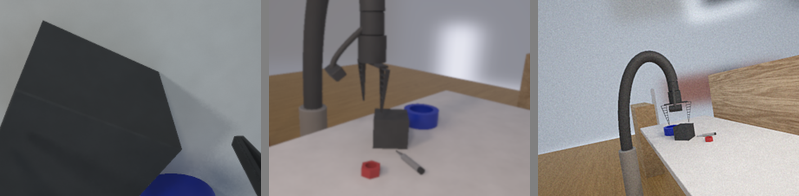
The box at (x=79, y=133) is how far from the camera?
[a] 9.0 cm
[b] 14.4 cm
[c] 22.9 cm
[d] 36.5 cm
Answer:
[b]
How far is the spot at pixel (x=57, y=63) from me, looking through this camera?
[a] 7.4 cm
[b] 15.8 cm
[c] 33.9 cm
[d] 3.4 cm
Answer:
[b]
How far into the scene is the spot at pixel (x=75, y=65), counting from the camera?
[a] 16.5 cm
[b] 35.8 cm
Answer:
[a]
Based on this photo, what's the distance between the spot at pixel (x=55, y=91) and the box at (x=79, y=133)?
[a] 2.4 cm
[b] 1.2 cm
Answer:
[a]
Out of the spot at pixel (x=258, y=55) and the spot at pixel (x=80, y=136), which one is the farther away?
[a] the spot at pixel (x=80, y=136)
[b] the spot at pixel (x=258, y=55)
Answer:
[b]
